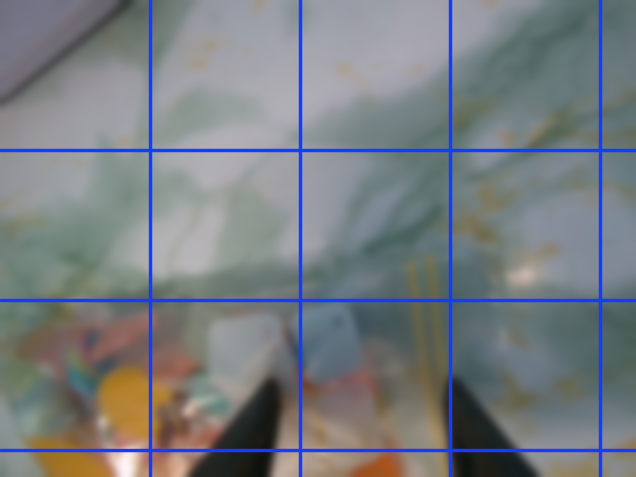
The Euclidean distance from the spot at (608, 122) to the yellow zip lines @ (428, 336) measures 3.0 inches.
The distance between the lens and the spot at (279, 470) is 3.9 inches.
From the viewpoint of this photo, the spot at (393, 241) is 3.5 inches away.
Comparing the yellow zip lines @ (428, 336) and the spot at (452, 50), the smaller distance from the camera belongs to the spot at (452, 50).
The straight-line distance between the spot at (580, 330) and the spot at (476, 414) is 1.6 inches.
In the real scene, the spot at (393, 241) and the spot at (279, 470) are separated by 3.3 inches, point to point.
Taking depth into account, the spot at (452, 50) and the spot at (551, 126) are 1.3 inches apart.
